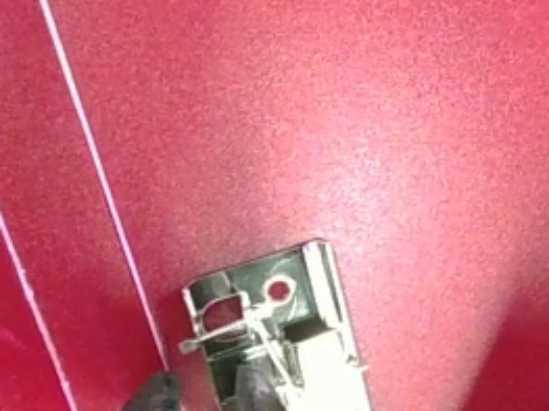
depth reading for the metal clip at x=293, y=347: 144mm
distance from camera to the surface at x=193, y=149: 140mm
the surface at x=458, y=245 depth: 161mm
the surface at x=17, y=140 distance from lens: 130mm
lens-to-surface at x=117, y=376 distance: 142mm
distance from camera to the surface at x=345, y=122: 149mm
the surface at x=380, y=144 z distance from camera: 152mm
